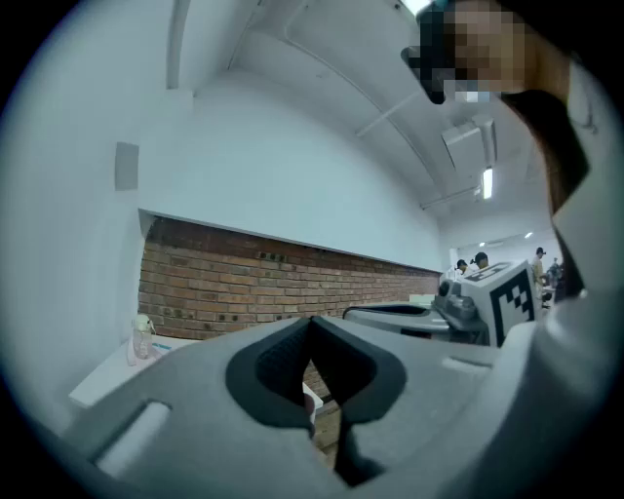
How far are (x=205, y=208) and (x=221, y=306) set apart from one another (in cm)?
57.3

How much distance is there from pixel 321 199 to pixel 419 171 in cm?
254.3

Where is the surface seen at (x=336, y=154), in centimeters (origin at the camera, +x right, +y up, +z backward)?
(25.9, 96.4, -136.0)

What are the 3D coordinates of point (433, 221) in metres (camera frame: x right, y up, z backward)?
(3.389, 0.726, -3.393)

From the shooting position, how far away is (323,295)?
46.39 inches

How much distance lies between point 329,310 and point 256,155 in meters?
1.312

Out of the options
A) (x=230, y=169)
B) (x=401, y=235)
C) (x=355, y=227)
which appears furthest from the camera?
(x=401, y=235)

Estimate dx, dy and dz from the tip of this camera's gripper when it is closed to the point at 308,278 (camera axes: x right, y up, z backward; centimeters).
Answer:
(-3.2, -18.5, -101.9)

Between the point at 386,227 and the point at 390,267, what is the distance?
567mm

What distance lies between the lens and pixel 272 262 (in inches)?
39.10

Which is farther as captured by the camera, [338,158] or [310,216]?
[338,158]

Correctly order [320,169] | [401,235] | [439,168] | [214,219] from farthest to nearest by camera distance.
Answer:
[439,168]
[401,235]
[320,169]
[214,219]

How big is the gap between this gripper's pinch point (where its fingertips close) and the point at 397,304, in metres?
0.120

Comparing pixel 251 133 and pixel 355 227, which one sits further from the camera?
pixel 355 227

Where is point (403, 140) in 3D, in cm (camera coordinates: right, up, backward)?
(141.1, 165.4, -176.0)

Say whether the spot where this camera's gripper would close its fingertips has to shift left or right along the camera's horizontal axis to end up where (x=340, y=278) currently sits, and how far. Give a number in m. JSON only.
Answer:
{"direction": "right", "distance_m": 0.258}

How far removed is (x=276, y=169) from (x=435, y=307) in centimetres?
109.2

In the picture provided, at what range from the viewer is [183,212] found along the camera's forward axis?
23.80 inches

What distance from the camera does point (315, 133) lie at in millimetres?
1238

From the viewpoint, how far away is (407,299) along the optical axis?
6.793ft

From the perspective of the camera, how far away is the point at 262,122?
923mm

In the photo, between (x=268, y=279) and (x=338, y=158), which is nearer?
(x=268, y=279)

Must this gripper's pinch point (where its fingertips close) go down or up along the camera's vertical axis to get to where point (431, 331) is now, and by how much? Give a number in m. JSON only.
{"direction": "down", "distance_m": 0.021}

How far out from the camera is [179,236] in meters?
0.691

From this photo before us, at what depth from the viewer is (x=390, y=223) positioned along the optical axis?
5.753ft

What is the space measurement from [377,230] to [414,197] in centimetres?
202.6

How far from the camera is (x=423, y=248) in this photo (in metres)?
2.478
